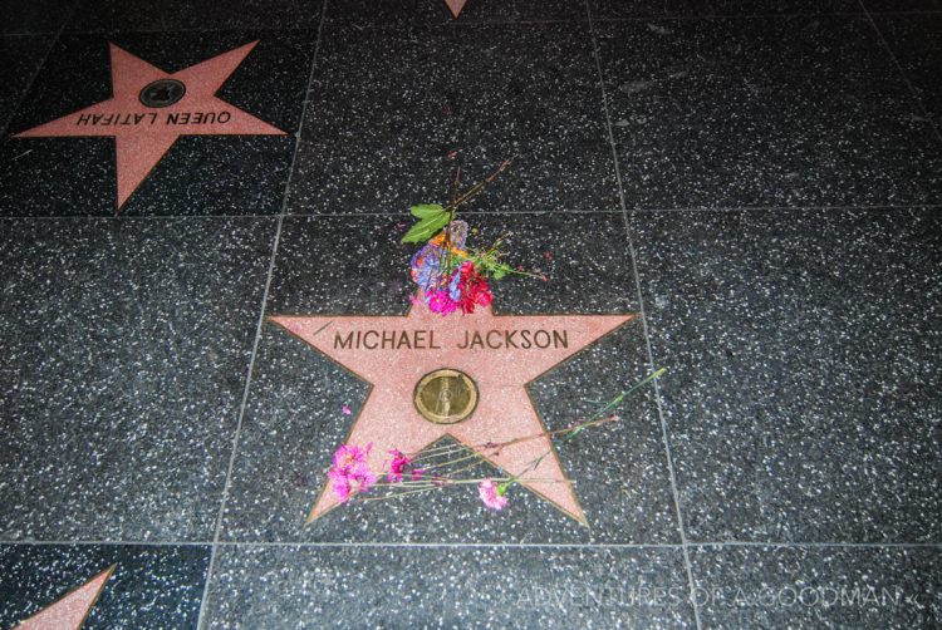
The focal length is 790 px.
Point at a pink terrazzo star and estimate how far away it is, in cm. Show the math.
Location: (475, 360)
Edges: (269, 318), (628, 320)
Apparent span = sqrt((628 - 269)^2 + (320 - 318)^2) = 359 px
True span: about 84.0 cm
Depth = focal length * true span / apparent span = 790 * 84.0 / 359 = 184.8 cm
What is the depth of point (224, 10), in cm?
268.5
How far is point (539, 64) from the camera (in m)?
2.456
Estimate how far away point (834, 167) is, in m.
2.191
